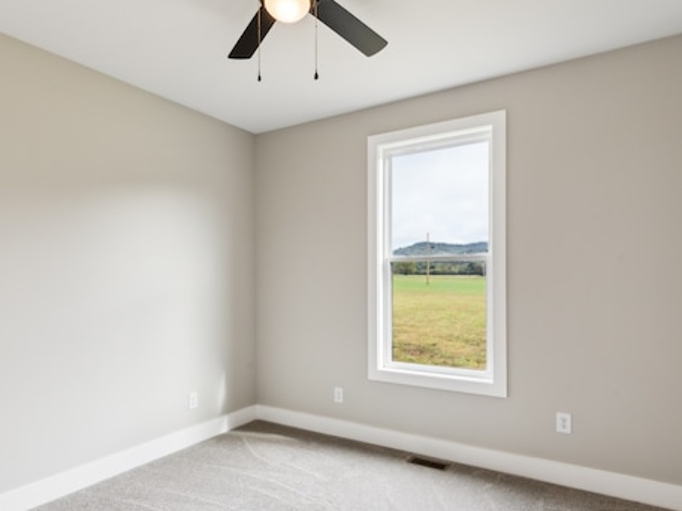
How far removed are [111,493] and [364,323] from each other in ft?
6.59

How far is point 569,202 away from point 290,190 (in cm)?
221

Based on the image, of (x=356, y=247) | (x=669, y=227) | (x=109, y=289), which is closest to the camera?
(x=669, y=227)

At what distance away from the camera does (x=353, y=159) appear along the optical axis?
379 centimetres

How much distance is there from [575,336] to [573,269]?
407 mm

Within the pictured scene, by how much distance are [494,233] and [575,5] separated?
136 centimetres

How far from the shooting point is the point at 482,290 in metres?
3.31

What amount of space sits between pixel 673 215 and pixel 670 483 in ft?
4.79

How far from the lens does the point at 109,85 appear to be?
123 inches

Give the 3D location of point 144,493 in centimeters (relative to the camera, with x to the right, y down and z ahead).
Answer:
(-116, 141, 276)

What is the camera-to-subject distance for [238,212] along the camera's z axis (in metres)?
4.14

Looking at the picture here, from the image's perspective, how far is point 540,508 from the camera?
8.45ft

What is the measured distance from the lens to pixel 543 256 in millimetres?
2973

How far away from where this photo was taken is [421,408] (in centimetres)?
342

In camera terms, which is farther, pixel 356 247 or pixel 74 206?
pixel 356 247

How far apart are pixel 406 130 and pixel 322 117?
30.7 inches

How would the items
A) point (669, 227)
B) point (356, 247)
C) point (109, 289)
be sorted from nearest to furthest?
point (669, 227) < point (109, 289) < point (356, 247)

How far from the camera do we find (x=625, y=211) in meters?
2.72

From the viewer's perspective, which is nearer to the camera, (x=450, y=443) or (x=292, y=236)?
(x=450, y=443)

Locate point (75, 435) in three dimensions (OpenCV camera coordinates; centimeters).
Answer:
(-161, 110, 284)

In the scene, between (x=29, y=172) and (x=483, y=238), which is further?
(x=483, y=238)

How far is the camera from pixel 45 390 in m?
2.69

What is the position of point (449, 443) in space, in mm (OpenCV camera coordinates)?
(756, 1309, 3271)
